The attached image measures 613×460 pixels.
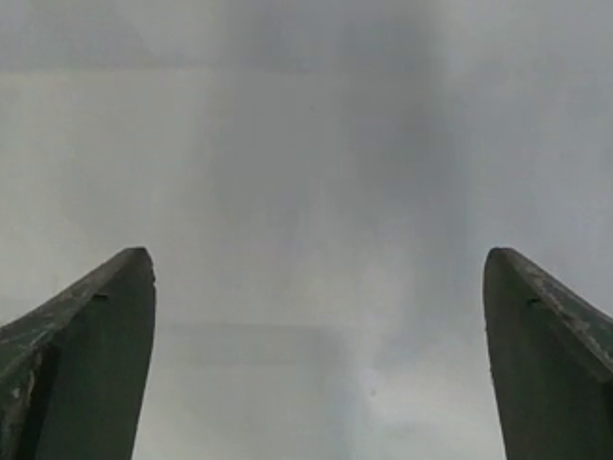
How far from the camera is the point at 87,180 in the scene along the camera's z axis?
20.4 cm

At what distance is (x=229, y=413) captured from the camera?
0.723 feet

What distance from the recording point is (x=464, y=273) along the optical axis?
0.664 feet

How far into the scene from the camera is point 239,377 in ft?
0.71

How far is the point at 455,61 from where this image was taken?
0.19 meters

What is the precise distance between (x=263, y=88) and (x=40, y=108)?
0.06 m

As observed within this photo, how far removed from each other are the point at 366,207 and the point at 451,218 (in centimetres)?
2.1

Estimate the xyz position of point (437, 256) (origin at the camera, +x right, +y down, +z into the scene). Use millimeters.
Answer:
(33, 6, 202)

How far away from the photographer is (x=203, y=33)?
190 mm

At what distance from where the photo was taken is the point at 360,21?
0.19 m

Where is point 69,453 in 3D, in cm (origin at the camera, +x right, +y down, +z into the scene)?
(-2.8, 2.7, 10.2)

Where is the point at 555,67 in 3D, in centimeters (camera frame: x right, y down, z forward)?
(5.8, -3.8, 18.5)

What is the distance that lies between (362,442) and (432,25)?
109 mm

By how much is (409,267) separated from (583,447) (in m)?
0.11

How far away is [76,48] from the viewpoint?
19.4 cm

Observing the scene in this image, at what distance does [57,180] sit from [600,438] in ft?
0.50

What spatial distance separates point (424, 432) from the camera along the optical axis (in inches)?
8.51

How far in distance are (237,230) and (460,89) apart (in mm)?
64
